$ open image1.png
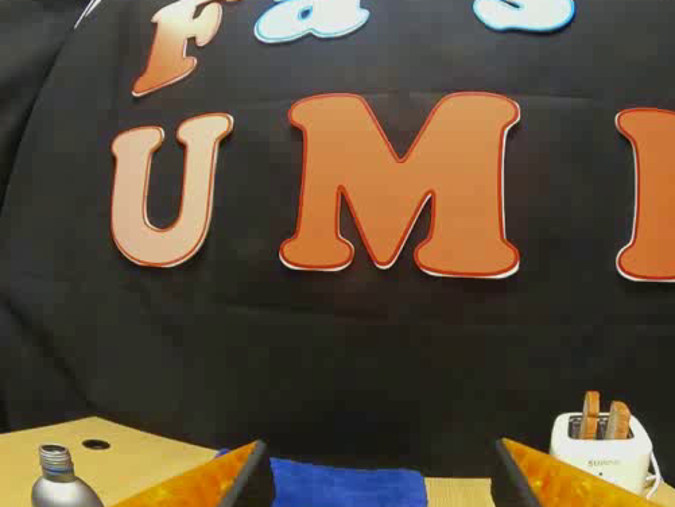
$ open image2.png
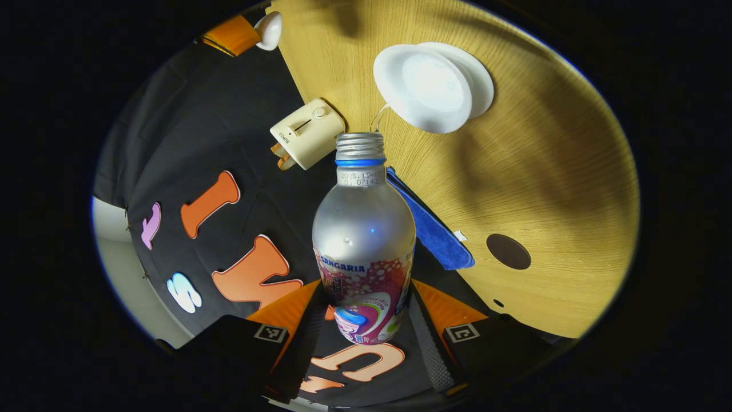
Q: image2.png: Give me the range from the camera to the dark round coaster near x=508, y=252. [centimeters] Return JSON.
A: {"estimate_cm": 22.4}
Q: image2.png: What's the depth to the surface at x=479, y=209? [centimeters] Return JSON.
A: {"estimate_cm": 23.1}
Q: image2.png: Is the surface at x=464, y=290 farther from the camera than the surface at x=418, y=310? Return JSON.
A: {"estimate": true}
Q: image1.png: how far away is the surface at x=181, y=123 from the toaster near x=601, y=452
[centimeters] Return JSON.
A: {"estimate_cm": 88.2}
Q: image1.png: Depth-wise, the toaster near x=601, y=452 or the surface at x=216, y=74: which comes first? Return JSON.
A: {"estimate": "toaster near x=601, y=452"}
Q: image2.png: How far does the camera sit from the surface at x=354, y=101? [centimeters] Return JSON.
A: {"estimate_cm": 27.8}
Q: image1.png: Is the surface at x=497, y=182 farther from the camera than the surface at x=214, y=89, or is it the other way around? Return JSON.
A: {"estimate": "surface at x=214, y=89"}
